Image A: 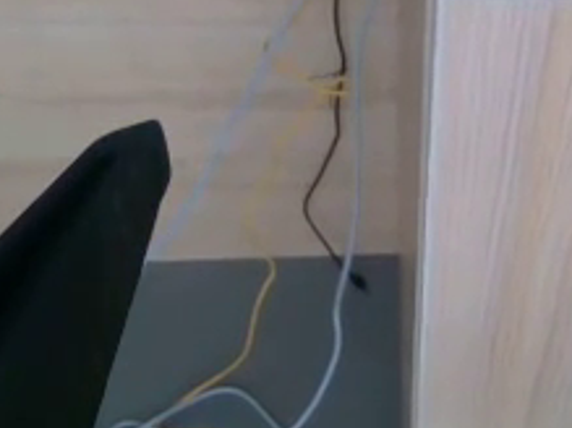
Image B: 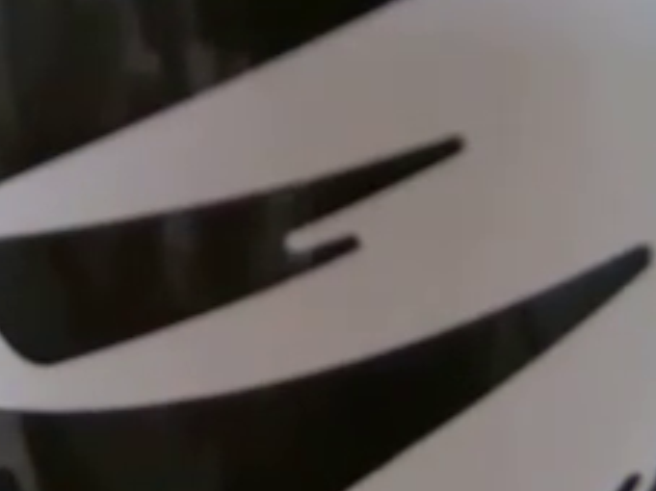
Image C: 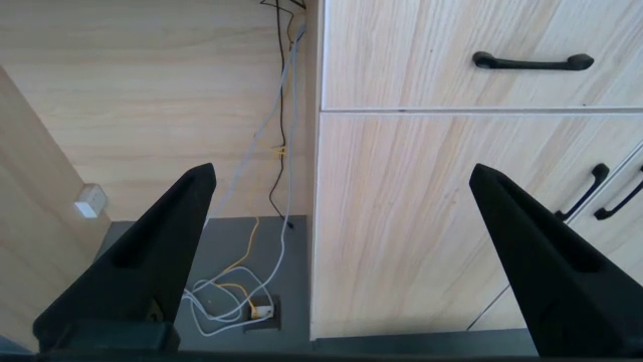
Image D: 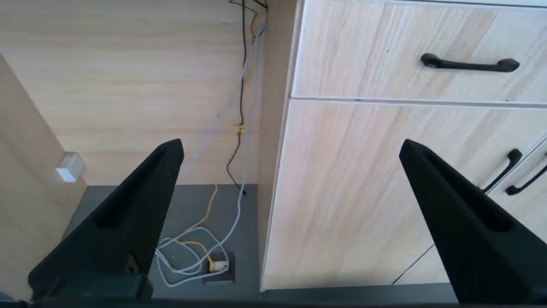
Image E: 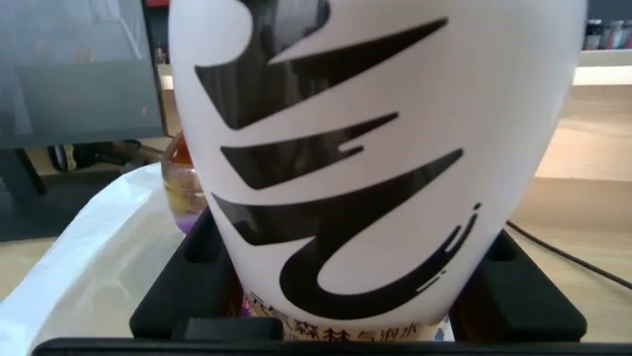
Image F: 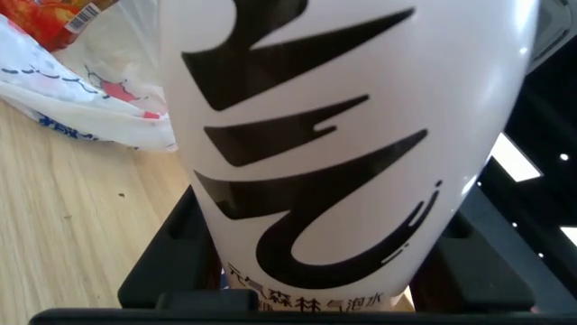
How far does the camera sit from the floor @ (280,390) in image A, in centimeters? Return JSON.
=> {"estimate_cm": 118.6}
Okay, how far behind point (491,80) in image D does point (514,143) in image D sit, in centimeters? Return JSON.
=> {"estimate_cm": 8.1}
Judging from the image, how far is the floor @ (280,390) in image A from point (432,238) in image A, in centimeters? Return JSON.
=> {"estimate_cm": 73.1}
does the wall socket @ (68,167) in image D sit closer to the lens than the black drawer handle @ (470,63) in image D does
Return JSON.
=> {"estimate": false}
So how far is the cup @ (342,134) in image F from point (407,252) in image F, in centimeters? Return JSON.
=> {"estimate_cm": 3.8}
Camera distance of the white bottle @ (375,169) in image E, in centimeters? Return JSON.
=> {"estimate_cm": 5.3}
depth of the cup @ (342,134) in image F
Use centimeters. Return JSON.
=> {"estimate_cm": 5.1}
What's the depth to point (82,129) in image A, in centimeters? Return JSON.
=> {"estimate_cm": 116.7}
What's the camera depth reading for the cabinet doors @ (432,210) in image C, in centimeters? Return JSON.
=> {"estimate_cm": 50.2}
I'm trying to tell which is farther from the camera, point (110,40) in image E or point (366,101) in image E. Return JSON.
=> {"estimate": "point (110,40) in image E"}
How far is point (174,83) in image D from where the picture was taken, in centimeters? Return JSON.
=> {"estimate_cm": 92.2}
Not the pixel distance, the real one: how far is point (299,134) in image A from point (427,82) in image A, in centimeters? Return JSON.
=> {"estimate_cm": 71.6}
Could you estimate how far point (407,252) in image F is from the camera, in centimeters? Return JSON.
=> {"estimate_cm": 7.0}
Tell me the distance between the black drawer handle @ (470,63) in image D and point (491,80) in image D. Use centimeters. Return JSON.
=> {"estimate_cm": 4.5}
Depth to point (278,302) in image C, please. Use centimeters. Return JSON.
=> {"estimate_cm": 110.5}
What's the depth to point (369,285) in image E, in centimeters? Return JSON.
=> {"estimate_cm": 6.6}
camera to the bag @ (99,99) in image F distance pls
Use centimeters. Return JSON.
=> {"estimate_cm": 21.7}
